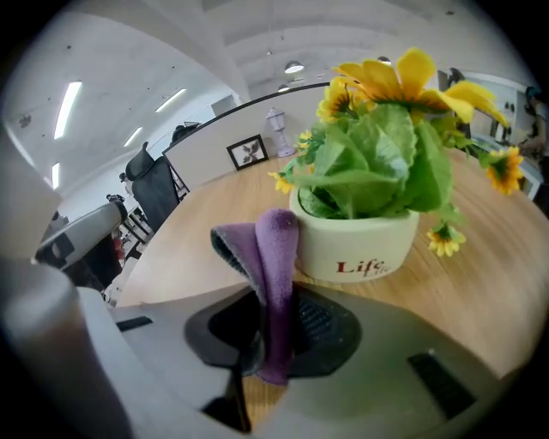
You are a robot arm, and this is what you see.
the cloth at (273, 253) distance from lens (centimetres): 8.7
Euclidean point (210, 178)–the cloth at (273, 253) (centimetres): 63.2
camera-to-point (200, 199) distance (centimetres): 44.3
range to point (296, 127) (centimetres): 46.7
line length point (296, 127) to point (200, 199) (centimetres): 48.0
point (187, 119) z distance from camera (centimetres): 332.4
